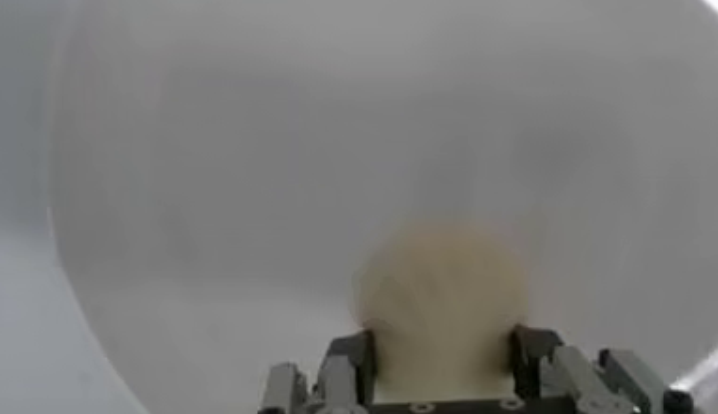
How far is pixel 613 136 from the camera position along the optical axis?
10.95 inches

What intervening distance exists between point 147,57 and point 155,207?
0.206 feet

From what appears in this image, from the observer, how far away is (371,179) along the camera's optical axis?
275mm

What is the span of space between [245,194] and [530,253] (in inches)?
5.10

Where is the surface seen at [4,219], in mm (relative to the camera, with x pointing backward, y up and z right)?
(-274, -5, -149)

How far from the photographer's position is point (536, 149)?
277mm

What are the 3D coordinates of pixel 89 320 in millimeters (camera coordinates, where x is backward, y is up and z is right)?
(-270, -48, -113)

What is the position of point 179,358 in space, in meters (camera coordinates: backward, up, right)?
(-0.266, -0.063, -0.074)

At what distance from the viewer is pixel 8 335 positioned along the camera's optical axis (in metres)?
0.273

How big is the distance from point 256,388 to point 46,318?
94mm

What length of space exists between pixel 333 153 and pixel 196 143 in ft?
0.192

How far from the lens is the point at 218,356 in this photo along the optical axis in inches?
10.45

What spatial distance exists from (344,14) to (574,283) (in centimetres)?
15.9

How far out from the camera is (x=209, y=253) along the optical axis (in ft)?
0.893

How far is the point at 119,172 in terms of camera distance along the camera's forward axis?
0.872 feet

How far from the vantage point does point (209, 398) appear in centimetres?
26.3

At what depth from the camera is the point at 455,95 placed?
0.906 ft

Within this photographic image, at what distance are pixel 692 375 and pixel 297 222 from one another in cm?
19.7
